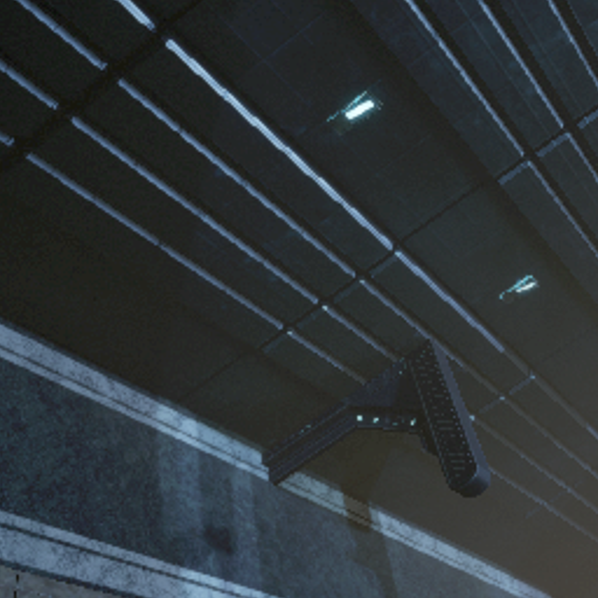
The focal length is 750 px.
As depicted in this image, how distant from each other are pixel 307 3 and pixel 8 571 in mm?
9196

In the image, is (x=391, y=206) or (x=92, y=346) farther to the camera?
(x=92, y=346)

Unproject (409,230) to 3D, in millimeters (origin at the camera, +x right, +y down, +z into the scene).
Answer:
(2276, -1388, 14735)

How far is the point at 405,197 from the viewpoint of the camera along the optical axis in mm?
14157

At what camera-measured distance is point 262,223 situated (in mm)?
13898

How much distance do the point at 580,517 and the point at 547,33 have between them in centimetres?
1765

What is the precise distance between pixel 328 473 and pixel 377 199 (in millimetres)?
8610

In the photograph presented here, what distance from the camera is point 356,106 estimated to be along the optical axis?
41.1 ft

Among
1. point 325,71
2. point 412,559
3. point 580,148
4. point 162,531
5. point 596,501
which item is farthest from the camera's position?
point 596,501

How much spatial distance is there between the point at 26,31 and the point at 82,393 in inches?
268

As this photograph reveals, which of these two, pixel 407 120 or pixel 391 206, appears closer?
pixel 407 120

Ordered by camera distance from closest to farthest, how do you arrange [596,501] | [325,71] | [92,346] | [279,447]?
[325,71] < [92,346] < [279,447] < [596,501]

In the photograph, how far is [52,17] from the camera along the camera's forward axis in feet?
36.6

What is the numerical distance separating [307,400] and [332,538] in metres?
3.62

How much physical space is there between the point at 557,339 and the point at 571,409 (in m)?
3.08

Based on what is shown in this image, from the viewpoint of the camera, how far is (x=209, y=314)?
1525cm

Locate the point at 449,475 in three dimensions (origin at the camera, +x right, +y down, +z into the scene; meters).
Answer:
(3.03, 3.43, 14.65)

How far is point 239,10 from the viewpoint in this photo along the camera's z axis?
1137 cm

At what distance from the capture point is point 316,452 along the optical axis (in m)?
17.7

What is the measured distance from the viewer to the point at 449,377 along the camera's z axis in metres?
16.1

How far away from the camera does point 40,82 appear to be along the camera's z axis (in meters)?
11.9

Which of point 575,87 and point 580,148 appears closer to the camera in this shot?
point 575,87

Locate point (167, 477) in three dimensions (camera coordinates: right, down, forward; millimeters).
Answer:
(-2291, 3356, 15681)
